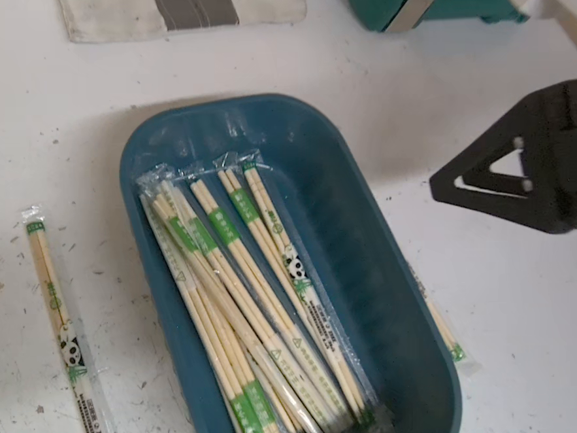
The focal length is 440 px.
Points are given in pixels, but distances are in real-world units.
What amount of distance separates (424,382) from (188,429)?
0.504 ft

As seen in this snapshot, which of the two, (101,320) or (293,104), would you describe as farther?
(293,104)

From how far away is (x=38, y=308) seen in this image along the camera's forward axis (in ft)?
0.845

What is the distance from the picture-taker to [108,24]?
0.371 metres

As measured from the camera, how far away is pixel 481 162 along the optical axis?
289 mm

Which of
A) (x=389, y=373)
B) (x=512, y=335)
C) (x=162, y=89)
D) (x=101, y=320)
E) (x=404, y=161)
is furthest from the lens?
(x=404, y=161)

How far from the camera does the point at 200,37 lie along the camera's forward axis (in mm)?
411

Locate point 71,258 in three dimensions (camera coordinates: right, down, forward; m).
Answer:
(-0.151, 0.027, 0.280)

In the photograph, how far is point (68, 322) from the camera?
257mm

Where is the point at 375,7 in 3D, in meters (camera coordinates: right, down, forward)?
(0.080, -0.194, 0.487)

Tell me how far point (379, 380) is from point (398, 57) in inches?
12.62

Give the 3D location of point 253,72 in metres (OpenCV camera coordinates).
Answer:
(-0.035, -0.123, 0.418)

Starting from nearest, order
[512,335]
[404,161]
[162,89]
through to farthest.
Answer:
[162,89] → [512,335] → [404,161]

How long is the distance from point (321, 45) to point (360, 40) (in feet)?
0.157

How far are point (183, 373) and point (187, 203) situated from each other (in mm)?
137

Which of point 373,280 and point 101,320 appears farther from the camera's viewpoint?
point 373,280

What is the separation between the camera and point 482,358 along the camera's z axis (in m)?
0.382

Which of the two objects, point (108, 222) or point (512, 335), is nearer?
point (108, 222)

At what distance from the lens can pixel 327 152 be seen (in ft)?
1.110

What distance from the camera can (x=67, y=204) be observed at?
0.295m

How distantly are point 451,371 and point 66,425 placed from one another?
0.771 feet

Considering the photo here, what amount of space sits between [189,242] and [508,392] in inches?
10.73

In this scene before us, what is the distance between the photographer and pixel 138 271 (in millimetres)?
297
